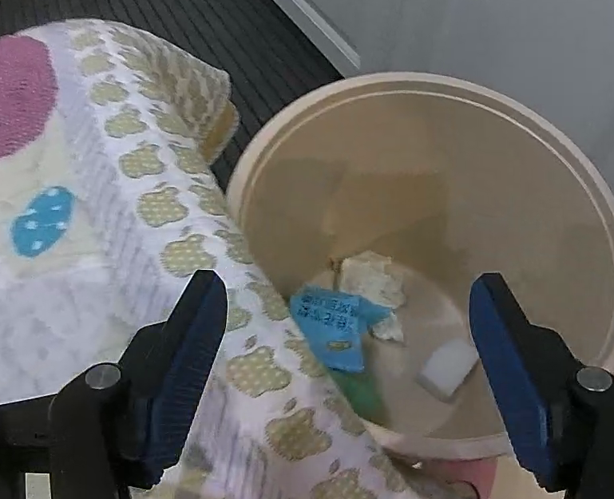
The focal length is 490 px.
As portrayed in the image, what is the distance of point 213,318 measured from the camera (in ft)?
0.39

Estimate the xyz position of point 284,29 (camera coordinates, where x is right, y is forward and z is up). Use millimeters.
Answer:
(-53, 974, 464)

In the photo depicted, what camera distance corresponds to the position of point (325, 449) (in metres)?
0.16

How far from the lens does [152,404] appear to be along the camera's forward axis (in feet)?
0.26

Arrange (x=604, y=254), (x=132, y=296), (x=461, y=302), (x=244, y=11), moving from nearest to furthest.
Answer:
(x=132, y=296), (x=604, y=254), (x=461, y=302), (x=244, y=11)

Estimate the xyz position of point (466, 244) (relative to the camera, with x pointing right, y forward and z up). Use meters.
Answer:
(0.153, 0.457, 0.002)

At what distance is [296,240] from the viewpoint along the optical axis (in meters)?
0.42

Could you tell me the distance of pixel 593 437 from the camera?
64mm

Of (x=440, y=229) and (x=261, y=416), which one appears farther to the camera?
(x=440, y=229)

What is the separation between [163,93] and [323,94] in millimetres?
121

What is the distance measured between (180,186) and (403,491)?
0.494ft

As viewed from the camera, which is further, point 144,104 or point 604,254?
point 604,254

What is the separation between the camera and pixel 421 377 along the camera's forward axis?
456 millimetres

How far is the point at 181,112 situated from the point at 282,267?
15.4 centimetres

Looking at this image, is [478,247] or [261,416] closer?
[261,416]

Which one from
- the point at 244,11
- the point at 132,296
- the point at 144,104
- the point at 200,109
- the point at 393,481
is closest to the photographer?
the point at 393,481

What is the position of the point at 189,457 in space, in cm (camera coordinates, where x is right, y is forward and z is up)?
(-4.1, 15.6, -7.2)

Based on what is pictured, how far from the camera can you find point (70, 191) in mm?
200

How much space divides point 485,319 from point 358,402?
328 mm

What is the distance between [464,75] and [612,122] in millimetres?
225

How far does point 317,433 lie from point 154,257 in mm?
90

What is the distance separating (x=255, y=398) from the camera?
0.546 feet

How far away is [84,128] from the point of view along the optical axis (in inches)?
8.50
